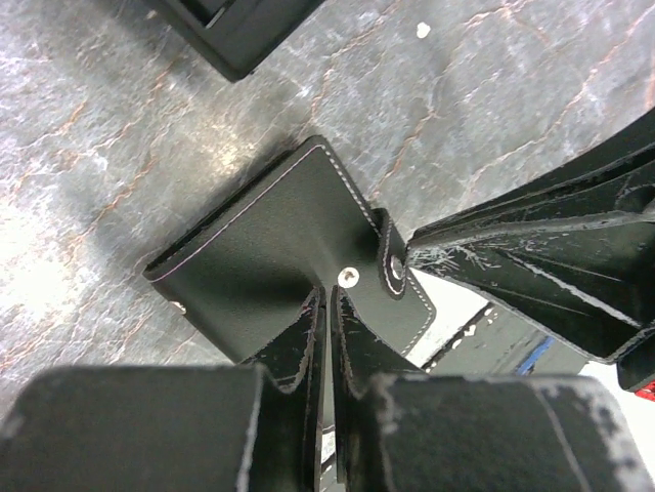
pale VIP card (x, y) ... No pale VIP card visible.
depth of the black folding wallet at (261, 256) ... 14.4cm.
